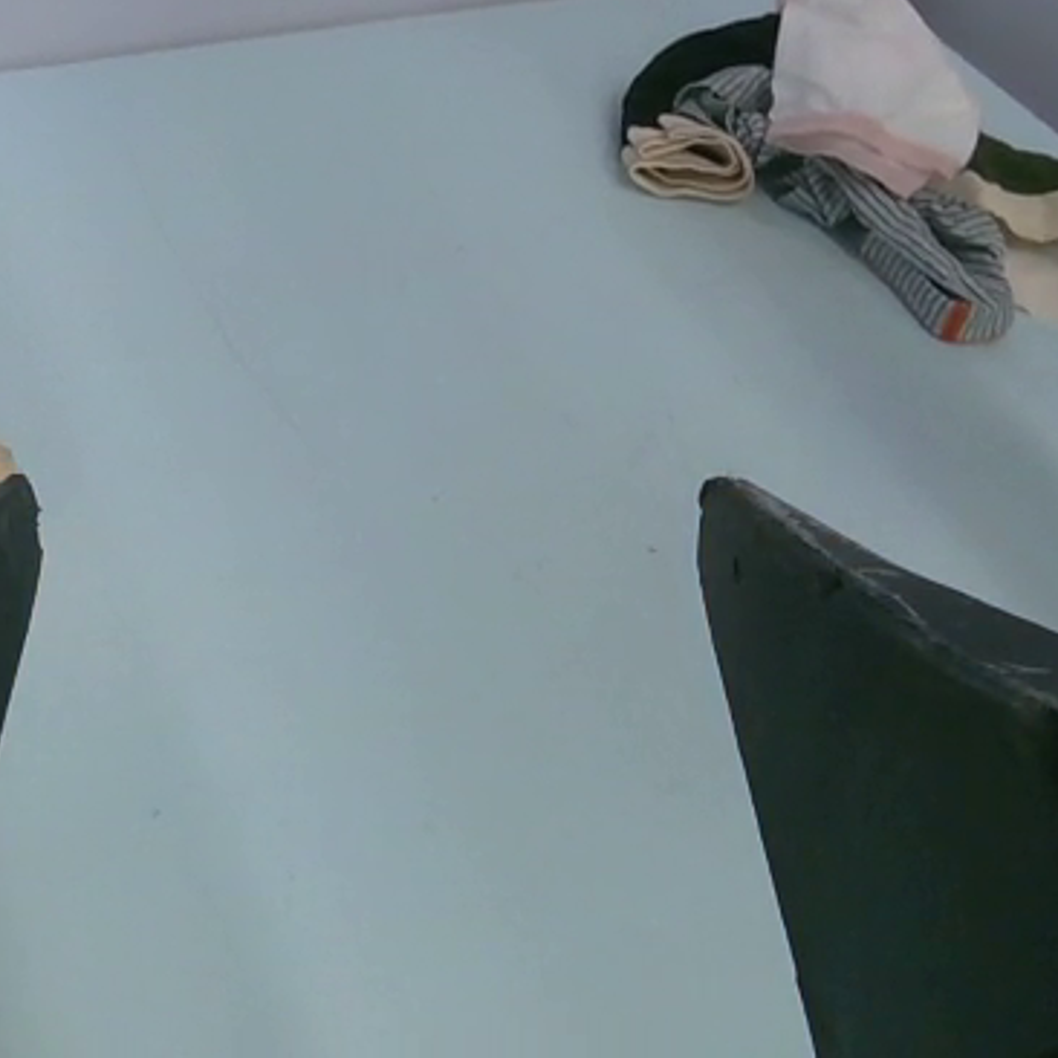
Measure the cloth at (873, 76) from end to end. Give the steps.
Physical size ≈ 13.1 cm
Endpoints: (779, 35), (978, 122)
Apparent size = √((978 - 779)² + (122 - 35)²) = 217 px
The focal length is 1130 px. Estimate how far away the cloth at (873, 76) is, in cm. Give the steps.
Distance from the camera = focal length × physical size / apparent size = 1130 × 13.1 / 217 = 68.2 cm
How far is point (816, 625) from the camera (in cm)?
10.9
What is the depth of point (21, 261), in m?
0.602
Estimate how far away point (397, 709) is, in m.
0.467
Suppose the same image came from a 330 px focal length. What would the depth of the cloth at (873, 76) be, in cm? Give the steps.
Distance from the camera = focal length × physical size / apparent size = 330 × 13.1 / 217 = 19.9 cm
